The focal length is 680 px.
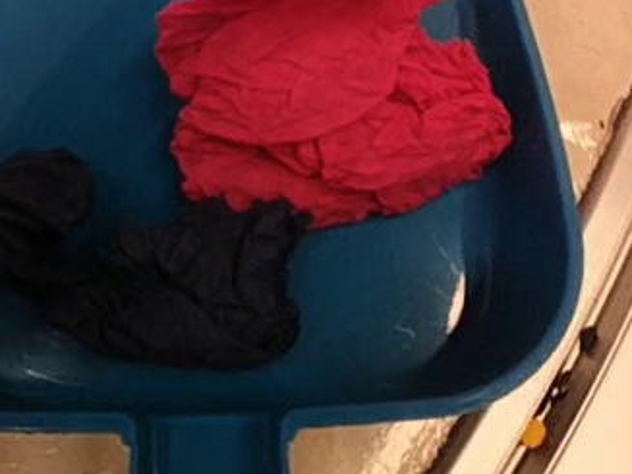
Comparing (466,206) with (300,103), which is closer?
(300,103)

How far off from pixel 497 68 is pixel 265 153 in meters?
0.046

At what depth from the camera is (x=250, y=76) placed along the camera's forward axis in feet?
0.327

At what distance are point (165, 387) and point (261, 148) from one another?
0.135 ft

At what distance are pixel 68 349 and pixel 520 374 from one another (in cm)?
7.1

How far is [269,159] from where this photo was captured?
4.09 inches

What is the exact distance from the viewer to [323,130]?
0.326ft

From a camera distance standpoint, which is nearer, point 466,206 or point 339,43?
point 339,43

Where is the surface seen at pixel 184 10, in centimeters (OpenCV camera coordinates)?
(-2.0, -3.6, 10.3)

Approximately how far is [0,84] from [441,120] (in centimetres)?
8.0

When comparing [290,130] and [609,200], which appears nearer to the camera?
[290,130]

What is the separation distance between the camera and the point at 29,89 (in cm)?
11.7

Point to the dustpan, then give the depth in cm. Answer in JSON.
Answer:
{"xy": [12, 55], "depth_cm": 11.8}

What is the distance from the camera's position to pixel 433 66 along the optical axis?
0.105 meters

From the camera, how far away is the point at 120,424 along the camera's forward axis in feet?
0.268

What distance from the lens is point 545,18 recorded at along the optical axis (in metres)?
0.142

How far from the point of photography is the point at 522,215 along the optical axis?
0.363ft

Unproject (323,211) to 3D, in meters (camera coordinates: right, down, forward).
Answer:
(0.001, -0.004, 0.110)
